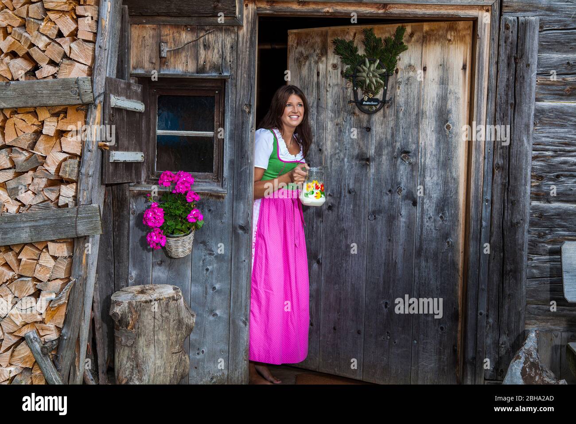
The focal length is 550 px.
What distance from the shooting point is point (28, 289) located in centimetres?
299

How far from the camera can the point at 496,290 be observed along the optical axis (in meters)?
3.46

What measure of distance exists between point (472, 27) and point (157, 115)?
213 cm

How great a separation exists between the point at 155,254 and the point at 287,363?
1235 millimetres

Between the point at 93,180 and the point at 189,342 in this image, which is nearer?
the point at 93,180

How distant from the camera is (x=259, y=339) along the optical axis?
374 centimetres

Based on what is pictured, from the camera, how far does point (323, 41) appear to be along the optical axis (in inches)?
153

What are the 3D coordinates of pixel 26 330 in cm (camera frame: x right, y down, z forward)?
(-142, 64, 298)

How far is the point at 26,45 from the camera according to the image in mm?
2959

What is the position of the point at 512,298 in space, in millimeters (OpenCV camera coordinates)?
(1404, 542, 3436)

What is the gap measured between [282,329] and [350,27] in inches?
84.0

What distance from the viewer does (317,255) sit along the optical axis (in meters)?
4.06

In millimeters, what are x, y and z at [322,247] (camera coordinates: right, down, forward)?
(253, 259, 4039)

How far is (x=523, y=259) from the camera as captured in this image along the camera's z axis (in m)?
3.41

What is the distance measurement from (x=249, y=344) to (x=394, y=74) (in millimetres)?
2080

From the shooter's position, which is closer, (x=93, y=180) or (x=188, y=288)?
(x=93, y=180)

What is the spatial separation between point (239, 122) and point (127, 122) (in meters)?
0.68

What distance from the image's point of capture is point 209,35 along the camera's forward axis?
11.4ft

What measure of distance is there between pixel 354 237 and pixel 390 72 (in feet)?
3.85

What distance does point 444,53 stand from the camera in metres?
3.63

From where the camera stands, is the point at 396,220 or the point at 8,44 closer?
the point at 8,44
